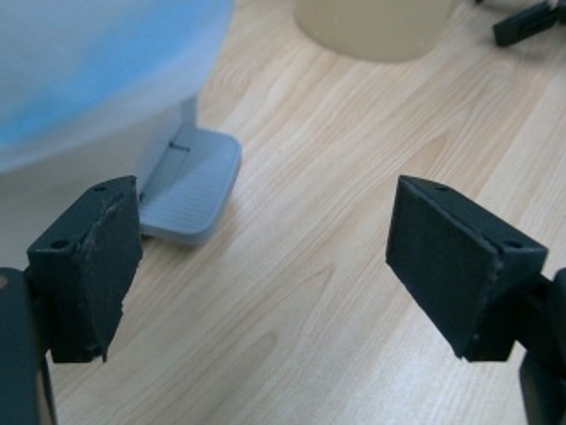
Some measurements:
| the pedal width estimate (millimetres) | 40 |
